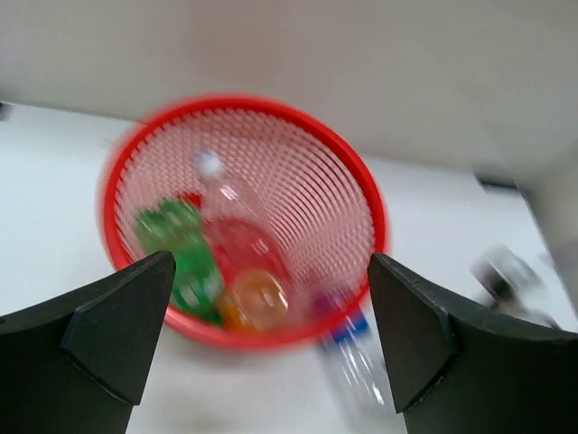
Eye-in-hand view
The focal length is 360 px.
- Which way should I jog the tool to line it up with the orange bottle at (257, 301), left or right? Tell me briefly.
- I'd say left.
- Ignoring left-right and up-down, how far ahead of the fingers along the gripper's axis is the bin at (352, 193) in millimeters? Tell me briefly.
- 199 millimetres from the fingertips.
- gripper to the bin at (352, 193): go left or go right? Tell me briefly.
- Right, judging by the image.
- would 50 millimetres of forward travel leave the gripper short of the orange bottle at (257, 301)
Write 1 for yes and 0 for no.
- 1
